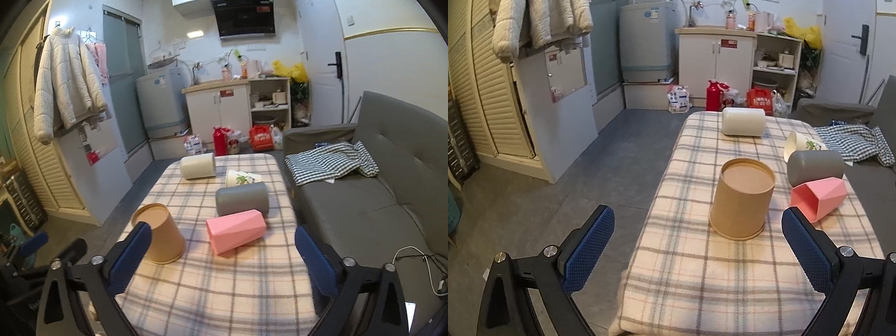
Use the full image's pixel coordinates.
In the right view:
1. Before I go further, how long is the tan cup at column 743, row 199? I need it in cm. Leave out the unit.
11.6
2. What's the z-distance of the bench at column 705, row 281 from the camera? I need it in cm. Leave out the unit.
21.0
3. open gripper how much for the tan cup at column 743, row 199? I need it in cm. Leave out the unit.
7.2
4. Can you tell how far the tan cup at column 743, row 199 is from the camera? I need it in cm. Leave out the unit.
22.8
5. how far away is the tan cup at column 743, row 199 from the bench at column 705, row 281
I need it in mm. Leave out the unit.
112
